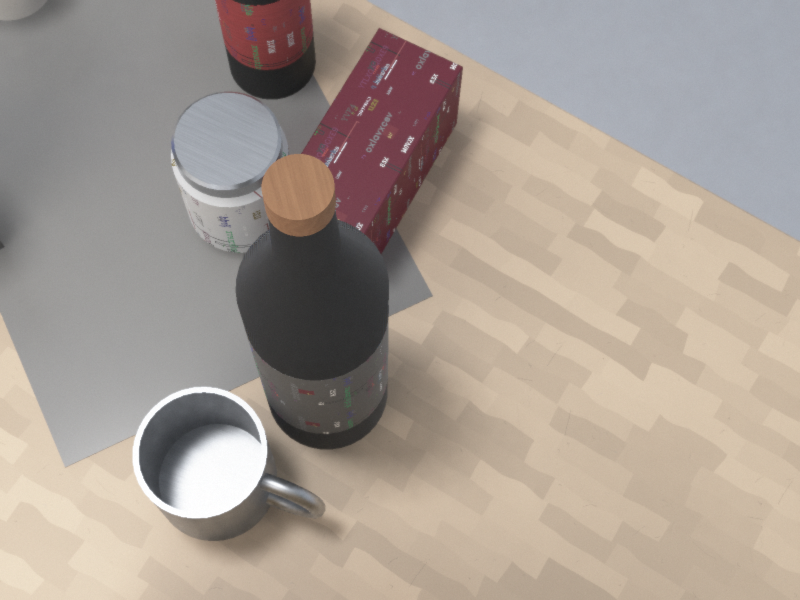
Please identify which of the box at (386, 132) and the bottle at (315, 310) is nearest the camera. Reply in plain English.
the bottle
How much farther from the viewer is the jar at (226, 166) than the spot at (317, 249)? [cm] Reply in plain English.
Around 19.9cm, I think.
Find the distance between the spot at (770, 318) and the camera. [cm] Reply in plain English.
It's 83.2cm away.
Find the depth of the mug at (213, 466). [cm] Reply in plain English.
Around 79.0cm.
what depth is the spot at (385, 381) at
[cm] Reply in plain English.
75.3cm.
From the viewpoint of this shot, is the spot at (4, 525) under 100cm away?
Yes
